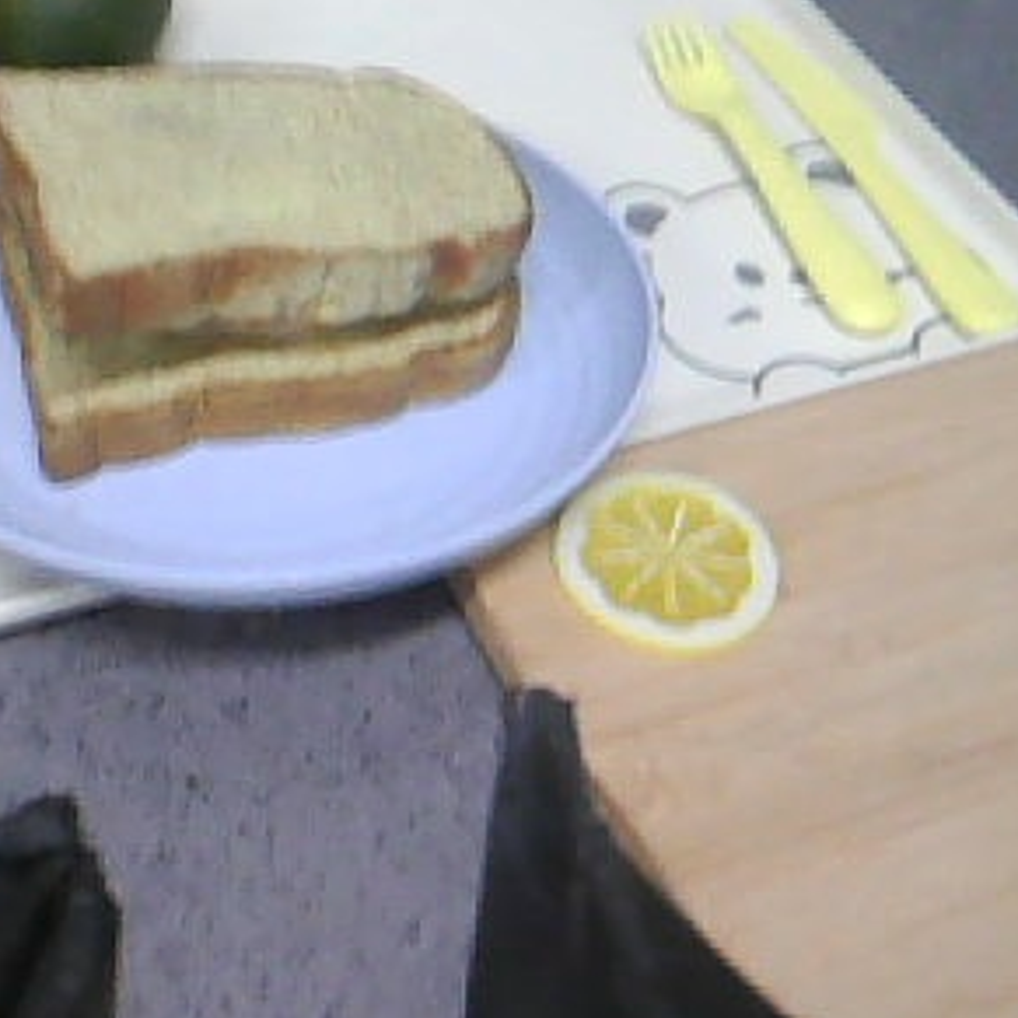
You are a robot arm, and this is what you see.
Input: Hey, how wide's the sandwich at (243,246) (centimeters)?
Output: 14.6
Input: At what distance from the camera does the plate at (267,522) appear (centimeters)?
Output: 44.0
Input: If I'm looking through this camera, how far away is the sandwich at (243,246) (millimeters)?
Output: 422
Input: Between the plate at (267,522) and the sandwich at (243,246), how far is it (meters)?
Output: 0.071
